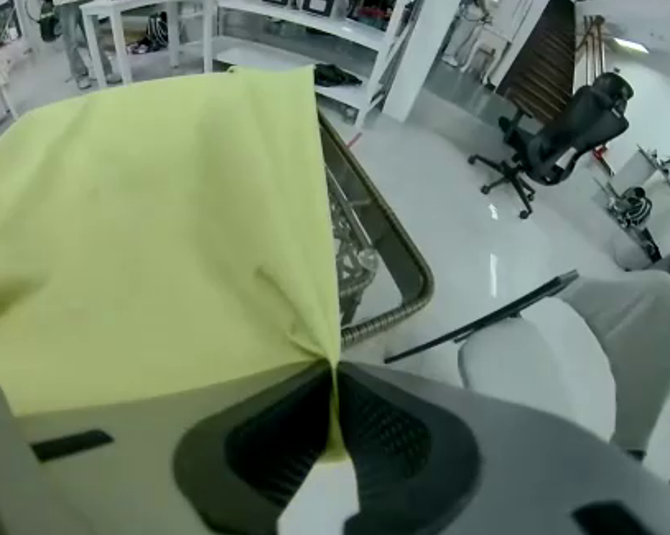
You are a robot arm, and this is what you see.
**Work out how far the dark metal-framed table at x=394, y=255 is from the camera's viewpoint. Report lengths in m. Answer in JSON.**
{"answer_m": 0.32}

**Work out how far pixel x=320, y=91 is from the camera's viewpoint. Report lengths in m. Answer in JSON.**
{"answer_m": 1.52}

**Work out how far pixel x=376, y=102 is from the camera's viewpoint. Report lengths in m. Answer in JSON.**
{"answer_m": 1.73}

